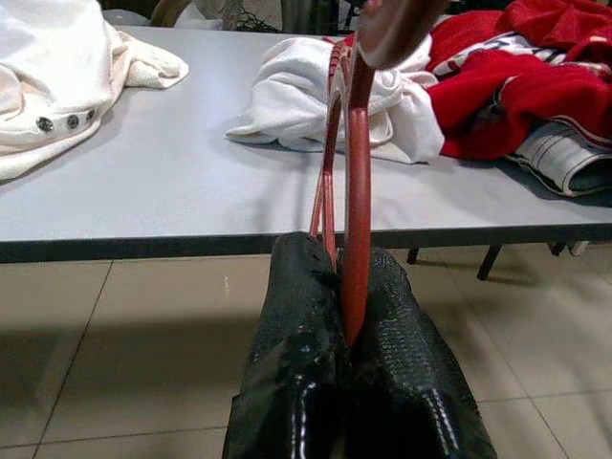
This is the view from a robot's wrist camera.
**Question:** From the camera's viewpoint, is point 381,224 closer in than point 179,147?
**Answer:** yep

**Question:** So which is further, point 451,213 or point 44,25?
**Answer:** point 44,25

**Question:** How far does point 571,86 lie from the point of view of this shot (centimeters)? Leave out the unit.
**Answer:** 26.5

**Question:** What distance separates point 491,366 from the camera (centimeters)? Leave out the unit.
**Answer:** 100.3

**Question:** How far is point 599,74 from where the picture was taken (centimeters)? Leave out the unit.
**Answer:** 28.1

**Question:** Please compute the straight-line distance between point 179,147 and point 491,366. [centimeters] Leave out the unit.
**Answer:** 99.4

